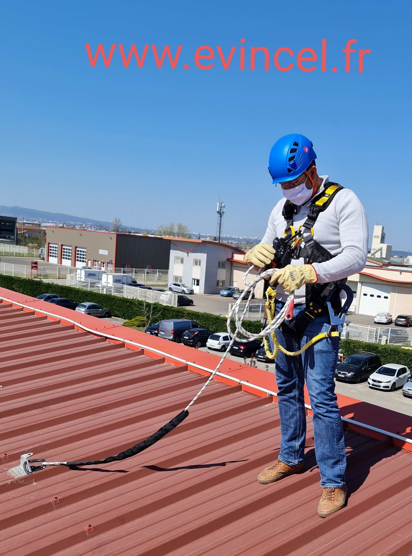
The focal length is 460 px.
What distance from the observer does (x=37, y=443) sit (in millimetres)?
3357

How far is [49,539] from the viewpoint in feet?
7.66

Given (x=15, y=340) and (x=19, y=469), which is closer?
(x=19, y=469)

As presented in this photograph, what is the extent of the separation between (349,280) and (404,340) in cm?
1101

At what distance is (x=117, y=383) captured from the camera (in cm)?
446

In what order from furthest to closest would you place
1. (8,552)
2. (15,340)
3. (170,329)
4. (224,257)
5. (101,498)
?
1. (224,257)
2. (170,329)
3. (15,340)
4. (101,498)
5. (8,552)

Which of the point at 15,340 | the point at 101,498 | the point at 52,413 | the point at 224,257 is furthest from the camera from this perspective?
the point at 224,257

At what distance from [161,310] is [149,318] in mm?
1092

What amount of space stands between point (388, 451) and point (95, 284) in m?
37.1

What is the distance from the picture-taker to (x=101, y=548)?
7.44 ft

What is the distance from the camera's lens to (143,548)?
2.25 metres

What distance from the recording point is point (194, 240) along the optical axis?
1684 inches

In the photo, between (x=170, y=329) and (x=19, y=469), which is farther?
(x=170, y=329)

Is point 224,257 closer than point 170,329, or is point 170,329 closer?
point 170,329

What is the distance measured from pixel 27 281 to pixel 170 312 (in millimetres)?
12109

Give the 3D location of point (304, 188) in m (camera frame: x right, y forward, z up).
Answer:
(0.58, 2.69, 0.53)

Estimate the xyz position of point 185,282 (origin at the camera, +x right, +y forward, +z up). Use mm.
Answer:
(-1917, 43969, -400)

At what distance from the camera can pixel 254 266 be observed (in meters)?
2.89

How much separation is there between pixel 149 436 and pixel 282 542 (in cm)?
127

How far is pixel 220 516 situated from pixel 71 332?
14.0ft

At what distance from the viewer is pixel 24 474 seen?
292cm

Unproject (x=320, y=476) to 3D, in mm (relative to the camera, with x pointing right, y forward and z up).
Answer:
(704, 2826, -1222)

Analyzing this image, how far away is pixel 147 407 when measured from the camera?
3.94m
